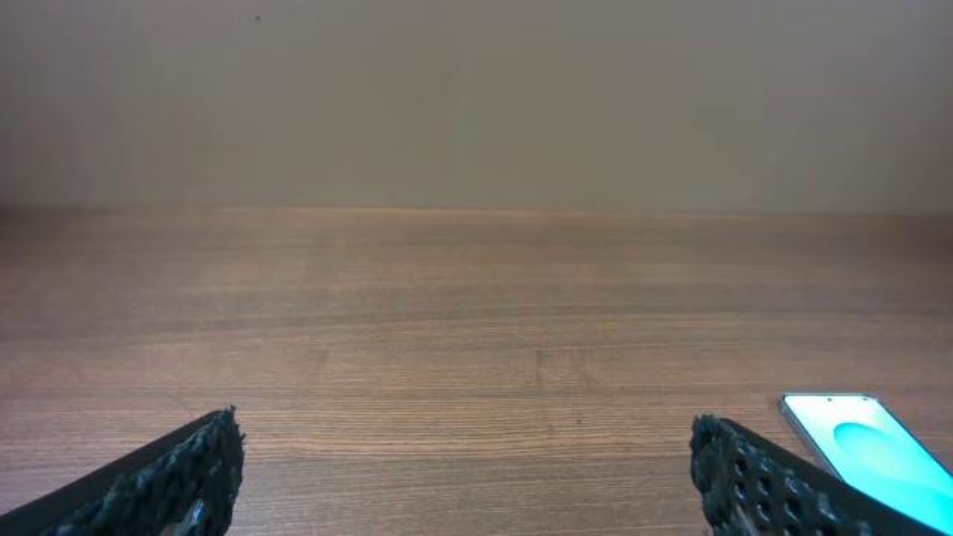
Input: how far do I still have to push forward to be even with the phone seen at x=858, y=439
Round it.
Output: The phone seen at x=858, y=439: 0.16 metres.
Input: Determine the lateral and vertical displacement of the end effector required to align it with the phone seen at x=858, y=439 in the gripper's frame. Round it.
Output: About 0.25 metres to the right and 0.16 metres down.
